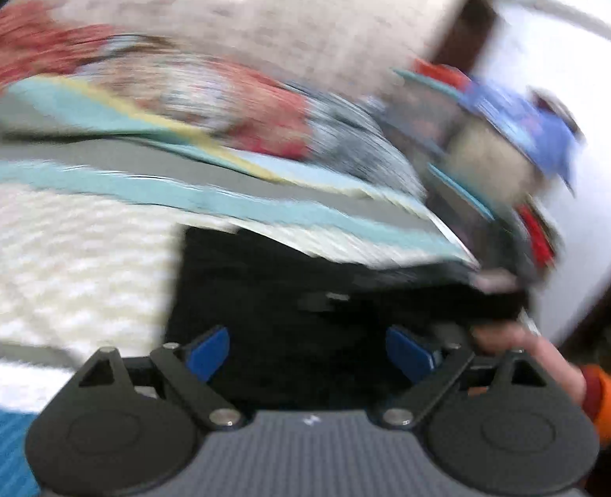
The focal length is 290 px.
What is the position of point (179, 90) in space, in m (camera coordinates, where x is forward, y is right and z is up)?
(0.525, -0.275, 0.346)

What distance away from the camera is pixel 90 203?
303mm

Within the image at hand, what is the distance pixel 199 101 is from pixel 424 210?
0.741 meters

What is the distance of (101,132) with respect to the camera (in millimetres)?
425

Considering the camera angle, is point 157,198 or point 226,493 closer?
point 226,493

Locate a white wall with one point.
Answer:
[574, 107]

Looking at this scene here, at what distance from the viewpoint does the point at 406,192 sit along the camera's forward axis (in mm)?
918

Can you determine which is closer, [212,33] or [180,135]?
[180,135]

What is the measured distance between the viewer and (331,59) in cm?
120.1

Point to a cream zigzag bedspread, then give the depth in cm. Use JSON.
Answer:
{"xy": [76, 258], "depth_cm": 22.4}

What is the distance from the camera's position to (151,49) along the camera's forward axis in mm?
606

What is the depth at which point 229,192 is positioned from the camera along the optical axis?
48.4cm

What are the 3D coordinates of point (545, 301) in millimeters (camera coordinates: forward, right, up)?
(868, 976, -207)

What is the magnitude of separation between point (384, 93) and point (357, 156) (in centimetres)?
80.5

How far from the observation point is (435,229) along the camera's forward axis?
81.5cm

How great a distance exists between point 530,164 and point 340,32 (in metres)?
1.021

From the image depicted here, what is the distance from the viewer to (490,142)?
806mm

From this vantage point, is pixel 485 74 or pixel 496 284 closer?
pixel 496 284

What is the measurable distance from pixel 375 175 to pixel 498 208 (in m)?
0.436
